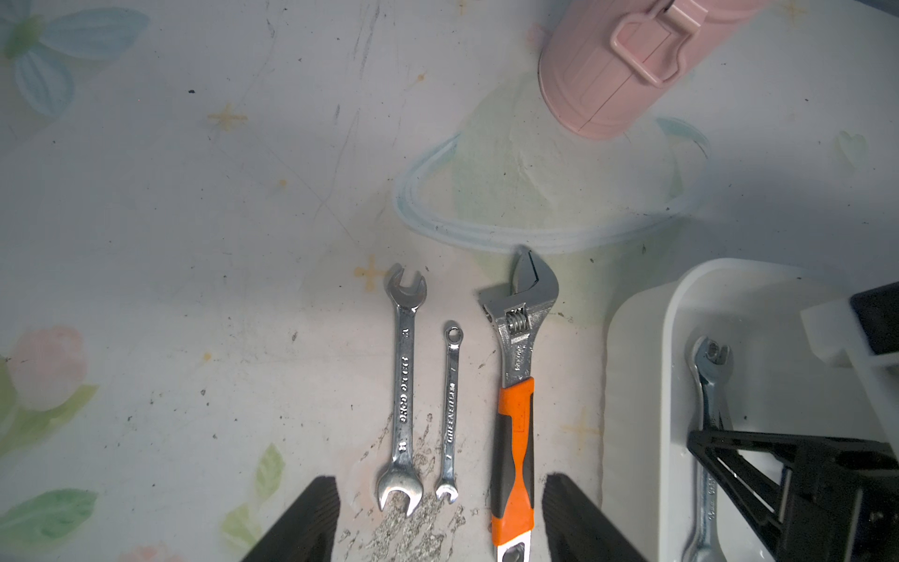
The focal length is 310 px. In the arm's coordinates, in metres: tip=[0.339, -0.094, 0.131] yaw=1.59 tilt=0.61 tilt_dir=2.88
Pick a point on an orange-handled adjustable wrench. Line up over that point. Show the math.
Orange-handled adjustable wrench: at (517, 388)
Where the gripper would land: (408, 397)
Offset right in the image ≈ 0.073 m
Offset up in the image ≈ 0.004 m
Image right, in the arm's axes = (cos(yaw), sin(yaw)) = (cos(1.59), sin(1.59)) = (-0.019, 1.000)
Image up, in the arm's axes = (-sin(yaw), cos(yaw)) = (-1.000, -0.019)
Move = offset right × image right + offset up × image up = 0.073 × (-0.019, 1.000) + 0.004 × (-1.000, -0.019) = (-0.005, 0.073) m
New position = tip + move = (0.339, -0.094) + (-0.005, 0.073) = (0.334, -0.021) m
Length of the move = √((-0.005)² + 0.073²) = 0.073 m
Already lined up (within 0.02 m)? 0.073 ≥ 0.02, so no
